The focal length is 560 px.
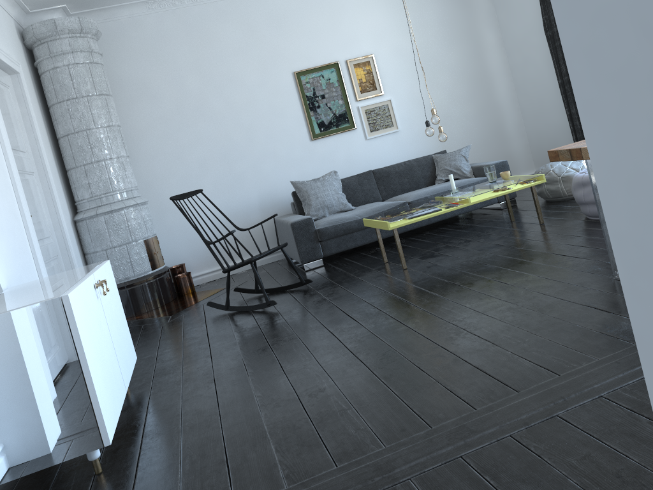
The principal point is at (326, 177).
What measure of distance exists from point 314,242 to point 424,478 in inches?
144

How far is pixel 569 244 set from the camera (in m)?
3.78

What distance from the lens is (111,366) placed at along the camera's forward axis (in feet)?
8.50

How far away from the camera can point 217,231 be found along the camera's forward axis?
6200 mm

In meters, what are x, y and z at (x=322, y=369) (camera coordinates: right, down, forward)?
(-0.02, 0.92, 2.72)

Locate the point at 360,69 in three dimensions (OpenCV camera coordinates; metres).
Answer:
(0.40, -1.28, 6.66)

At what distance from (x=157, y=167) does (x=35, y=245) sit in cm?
229

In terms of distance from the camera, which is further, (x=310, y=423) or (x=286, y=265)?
(x=286, y=265)

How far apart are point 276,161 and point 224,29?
158 centimetres

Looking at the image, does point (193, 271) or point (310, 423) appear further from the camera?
point (193, 271)

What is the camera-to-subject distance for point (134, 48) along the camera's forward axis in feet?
19.8

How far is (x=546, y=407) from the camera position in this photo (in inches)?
72.8

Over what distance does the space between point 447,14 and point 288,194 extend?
3.00m

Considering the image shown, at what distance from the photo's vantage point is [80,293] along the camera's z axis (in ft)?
7.76

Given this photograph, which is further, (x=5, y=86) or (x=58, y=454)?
(x=5, y=86)

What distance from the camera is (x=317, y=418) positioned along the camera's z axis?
7.27 feet

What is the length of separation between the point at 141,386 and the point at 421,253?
8.07ft

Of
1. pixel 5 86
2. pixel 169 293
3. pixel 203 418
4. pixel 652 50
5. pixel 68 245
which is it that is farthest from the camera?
pixel 169 293

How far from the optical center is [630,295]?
45 centimetres

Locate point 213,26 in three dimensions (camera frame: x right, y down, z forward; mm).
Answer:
(-1261, -1688, 6257)

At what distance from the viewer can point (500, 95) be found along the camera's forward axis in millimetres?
7104

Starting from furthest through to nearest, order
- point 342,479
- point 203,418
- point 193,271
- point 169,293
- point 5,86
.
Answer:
1. point 193,271
2. point 169,293
3. point 5,86
4. point 203,418
5. point 342,479

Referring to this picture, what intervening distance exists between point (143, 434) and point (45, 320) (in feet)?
2.47
